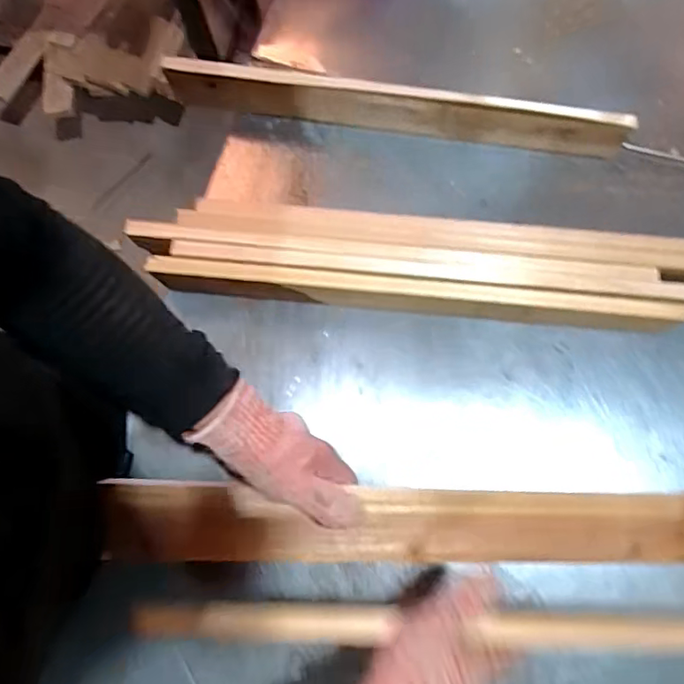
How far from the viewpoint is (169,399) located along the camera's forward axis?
1.346 ft

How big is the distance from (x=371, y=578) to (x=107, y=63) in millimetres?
1321

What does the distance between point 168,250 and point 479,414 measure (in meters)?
0.332

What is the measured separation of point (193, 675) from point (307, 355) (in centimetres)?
28.8

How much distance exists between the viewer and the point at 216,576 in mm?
498

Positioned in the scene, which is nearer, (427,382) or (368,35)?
(427,382)

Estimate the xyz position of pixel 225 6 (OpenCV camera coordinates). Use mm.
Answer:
(-287, -845, 1409)

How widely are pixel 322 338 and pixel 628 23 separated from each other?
0.543m

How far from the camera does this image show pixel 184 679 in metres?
0.482

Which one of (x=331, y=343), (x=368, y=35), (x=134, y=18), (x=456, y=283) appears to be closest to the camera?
(x=456, y=283)

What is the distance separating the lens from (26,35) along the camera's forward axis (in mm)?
1422

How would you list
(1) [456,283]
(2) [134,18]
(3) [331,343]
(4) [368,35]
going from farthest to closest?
(2) [134,18], (4) [368,35], (3) [331,343], (1) [456,283]

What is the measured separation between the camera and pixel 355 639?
37.4 cm

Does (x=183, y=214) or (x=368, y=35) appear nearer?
(x=183, y=214)

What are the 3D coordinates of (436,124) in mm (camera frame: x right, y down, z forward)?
(101, -231, 572)

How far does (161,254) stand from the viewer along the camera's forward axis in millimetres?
525

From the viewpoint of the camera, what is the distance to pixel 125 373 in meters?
0.397

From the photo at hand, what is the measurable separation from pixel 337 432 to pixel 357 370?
6.4 cm

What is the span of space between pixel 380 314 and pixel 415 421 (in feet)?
0.371

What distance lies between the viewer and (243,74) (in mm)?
561

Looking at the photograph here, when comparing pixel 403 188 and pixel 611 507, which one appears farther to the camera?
pixel 403 188

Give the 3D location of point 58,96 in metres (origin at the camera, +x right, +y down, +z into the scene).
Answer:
(-0.648, -0.569, 1.341)

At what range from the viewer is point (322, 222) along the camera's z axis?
517 mm
